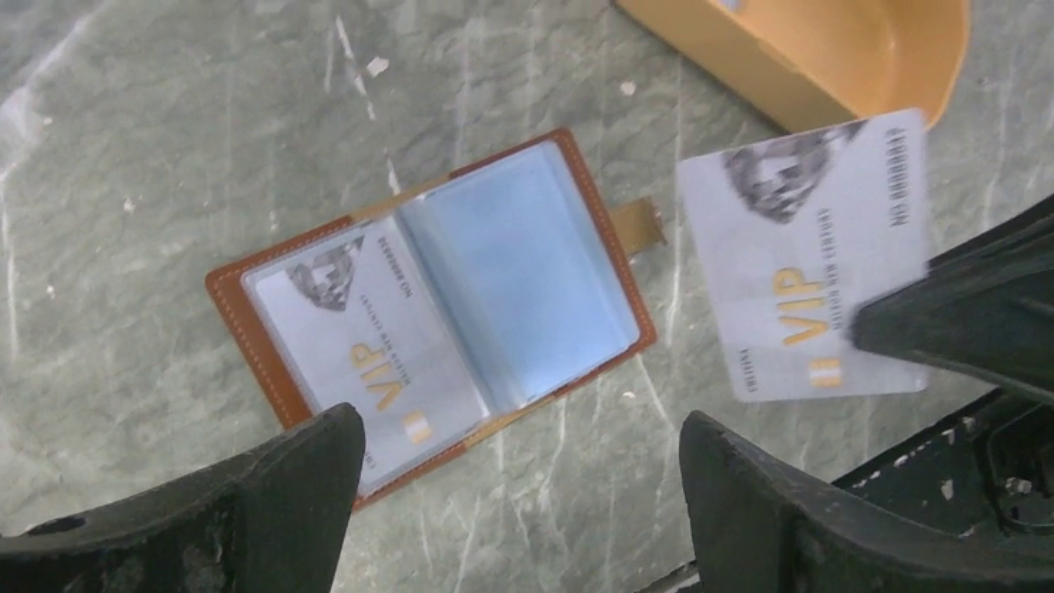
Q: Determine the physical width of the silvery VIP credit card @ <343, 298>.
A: roughly 0.059 m
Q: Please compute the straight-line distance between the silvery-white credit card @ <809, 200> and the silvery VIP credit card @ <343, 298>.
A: I'd say 0.164 m.
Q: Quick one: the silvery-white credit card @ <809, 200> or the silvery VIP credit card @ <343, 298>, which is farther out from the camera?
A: It's the silvery VIP credit card.
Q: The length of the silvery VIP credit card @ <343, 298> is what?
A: Best guess, 0.092 m.
